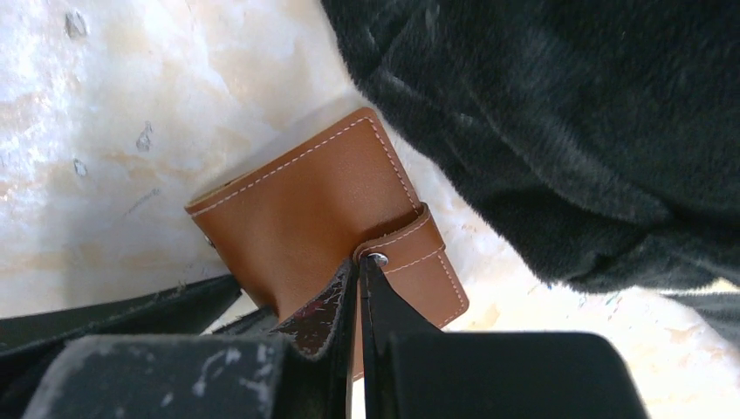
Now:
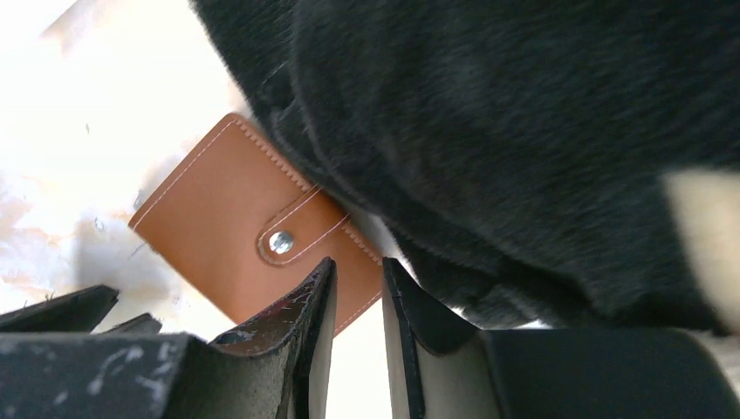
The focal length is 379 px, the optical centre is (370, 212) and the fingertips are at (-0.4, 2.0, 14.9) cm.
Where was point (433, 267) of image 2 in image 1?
[555, 231]
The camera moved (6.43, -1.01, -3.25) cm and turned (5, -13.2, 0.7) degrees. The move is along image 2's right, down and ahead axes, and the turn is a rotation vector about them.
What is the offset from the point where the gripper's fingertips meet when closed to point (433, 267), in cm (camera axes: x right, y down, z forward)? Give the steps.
In image 1: (555, 231)
Lens distortion: small
Without the rotation = (555, 231) rotated by (-5, 13.2, -0.7) degrees = (682, 267)
Shift in x = 682 − 433 = 249 px
Pixels from centre = 682 − 370 = 312 px
Depth = (focal length × move right − pixels from centre × move ahead) / shift = (379 × 6.43 − 312 × (-3.25)) / 249 = (2436.97 − (-1014)) / 249 = 3450.97 / 249 = 13.9 cm
Right of the camera = (x − centre x) × depth / focal length = (433 − 370) × 13.9 / 379 = 2.3 cm
Down from the camera = (y − centre y) × depth / focal length = (267 − 212) × 13.9 / 379 = 2.0 cm
Offset = (right, down, depth) − fingertips = (2.3, 2.0, 13.9) − (-0.4, 2.0, 14.9) = (2.7, 0.0, -1.0) cm
Between the fingers? maybe
